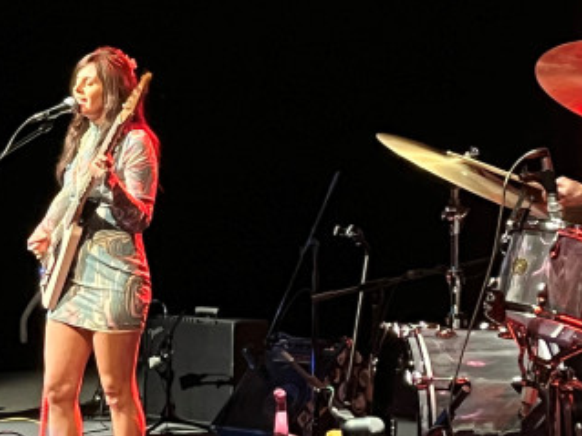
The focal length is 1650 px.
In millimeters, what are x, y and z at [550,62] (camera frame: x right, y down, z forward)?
(756, -452, 4792)

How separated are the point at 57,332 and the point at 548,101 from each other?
451 cm

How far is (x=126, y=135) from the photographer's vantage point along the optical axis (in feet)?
18.6

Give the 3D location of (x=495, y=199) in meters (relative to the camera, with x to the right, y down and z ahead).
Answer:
(0.66, -0.06, 5.32)

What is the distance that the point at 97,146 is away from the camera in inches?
224

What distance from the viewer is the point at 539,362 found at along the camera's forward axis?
17.2 ft

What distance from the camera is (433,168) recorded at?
5140mm

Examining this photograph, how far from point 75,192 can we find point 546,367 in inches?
66.6

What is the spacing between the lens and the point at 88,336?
5.70 meters

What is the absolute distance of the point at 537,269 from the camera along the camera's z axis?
5098mm

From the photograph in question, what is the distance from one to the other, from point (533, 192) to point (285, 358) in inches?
91.4

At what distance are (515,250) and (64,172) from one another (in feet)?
5.47

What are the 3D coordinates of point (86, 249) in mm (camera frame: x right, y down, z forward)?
(-692, 104, 5626)

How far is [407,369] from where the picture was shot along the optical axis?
5770mm

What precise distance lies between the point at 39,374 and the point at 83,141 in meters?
5.62

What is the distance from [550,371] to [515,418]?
442mm

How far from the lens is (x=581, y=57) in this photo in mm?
4747

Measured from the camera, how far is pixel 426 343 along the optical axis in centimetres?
571
